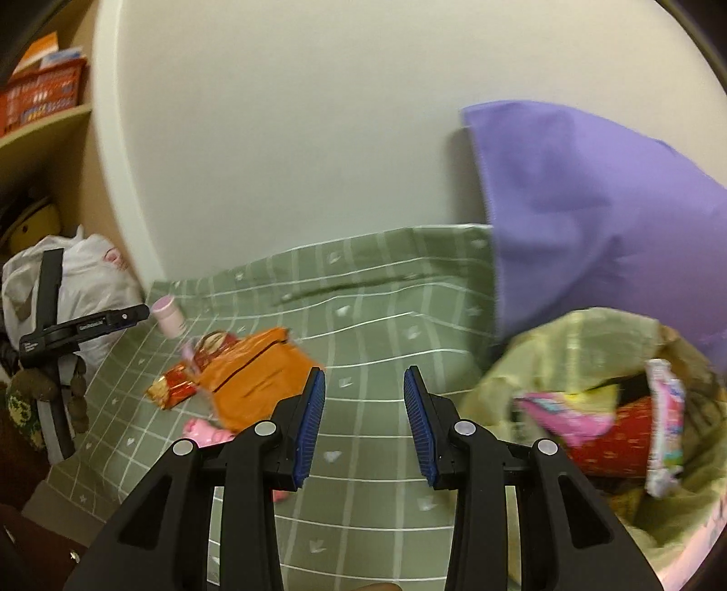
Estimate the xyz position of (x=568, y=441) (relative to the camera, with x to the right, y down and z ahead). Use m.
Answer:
(0.126, 0.083, 0.122)

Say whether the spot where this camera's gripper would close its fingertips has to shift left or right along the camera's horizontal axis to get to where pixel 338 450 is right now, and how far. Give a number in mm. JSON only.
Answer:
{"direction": "left", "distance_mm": 26}

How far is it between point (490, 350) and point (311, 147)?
13.46 inches

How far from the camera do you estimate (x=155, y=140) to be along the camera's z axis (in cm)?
31.9

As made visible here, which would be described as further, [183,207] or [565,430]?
[183,207]

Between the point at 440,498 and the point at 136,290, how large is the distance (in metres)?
0.592

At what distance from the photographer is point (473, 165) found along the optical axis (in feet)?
1.013

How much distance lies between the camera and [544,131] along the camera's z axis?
0.713 feet

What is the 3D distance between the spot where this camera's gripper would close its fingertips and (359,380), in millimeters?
207

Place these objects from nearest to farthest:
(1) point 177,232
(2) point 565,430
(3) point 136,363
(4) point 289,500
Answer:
(2) point 565,430, (4) point 289,500, (3) point 136,363, (1) point 177,232

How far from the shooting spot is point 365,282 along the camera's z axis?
1.216ft

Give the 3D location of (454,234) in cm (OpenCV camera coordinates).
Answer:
(10.2, -7.9, 29.4)

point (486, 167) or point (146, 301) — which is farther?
point (146, 301)

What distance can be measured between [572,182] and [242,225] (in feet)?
1.495

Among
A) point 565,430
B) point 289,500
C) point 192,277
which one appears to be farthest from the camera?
point 192,277

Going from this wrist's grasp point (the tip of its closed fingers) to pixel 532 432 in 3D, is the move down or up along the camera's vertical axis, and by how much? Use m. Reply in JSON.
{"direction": "down", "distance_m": 0.043}

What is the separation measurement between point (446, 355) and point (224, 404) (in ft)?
0.833

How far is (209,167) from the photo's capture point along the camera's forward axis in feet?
1.148

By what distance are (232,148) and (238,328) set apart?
28.8 cm

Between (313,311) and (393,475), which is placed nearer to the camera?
(393,475)

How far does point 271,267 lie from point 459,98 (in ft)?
1.189

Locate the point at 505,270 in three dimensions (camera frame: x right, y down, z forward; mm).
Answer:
(151, -37, 269)

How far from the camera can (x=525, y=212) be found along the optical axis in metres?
0.250

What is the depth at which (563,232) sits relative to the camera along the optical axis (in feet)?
0.747

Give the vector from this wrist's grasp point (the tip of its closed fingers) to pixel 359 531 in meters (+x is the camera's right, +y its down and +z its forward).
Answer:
(-0.004, 0.159, 0.054)

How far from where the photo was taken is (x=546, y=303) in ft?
0.809

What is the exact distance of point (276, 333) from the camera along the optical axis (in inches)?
13.37
